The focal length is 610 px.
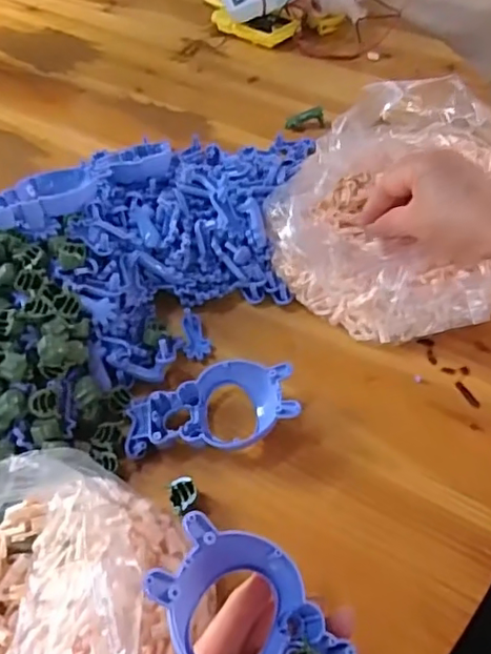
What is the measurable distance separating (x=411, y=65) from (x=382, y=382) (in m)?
0.43

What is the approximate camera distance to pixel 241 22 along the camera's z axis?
2.324 feet

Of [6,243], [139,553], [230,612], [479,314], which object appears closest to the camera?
[230,612]

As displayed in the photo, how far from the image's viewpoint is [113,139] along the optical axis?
0.63 metres

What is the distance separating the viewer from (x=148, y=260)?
448mm

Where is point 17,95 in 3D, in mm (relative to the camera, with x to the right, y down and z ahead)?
(-258, -263, 699)

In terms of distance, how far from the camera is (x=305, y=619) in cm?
26.7

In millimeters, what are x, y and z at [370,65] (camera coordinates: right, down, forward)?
(141, -294, 684)

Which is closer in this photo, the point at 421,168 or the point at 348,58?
the point at 421,168

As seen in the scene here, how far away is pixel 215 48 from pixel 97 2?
0.23m

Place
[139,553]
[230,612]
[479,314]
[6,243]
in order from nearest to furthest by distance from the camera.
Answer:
1. [230,612]
2. [139,553]
3. [479,314]
4. [6,243]

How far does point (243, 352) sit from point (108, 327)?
9.6 cm

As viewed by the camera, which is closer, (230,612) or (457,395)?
(230,612)

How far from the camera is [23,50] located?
77.4 centimetres

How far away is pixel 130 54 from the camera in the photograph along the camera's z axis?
0.74 m

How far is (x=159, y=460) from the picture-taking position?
39.3 centimetres

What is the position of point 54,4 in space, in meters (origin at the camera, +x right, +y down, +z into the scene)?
(-0.264, -0.445, 0.849)

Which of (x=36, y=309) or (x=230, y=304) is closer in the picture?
(x=36, y=309)

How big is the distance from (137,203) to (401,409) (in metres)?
0.25

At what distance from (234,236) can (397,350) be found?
14.5cm

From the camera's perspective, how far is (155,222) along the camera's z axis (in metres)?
0.46

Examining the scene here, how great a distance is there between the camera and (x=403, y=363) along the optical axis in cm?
41.7

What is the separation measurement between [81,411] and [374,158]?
30.8cm
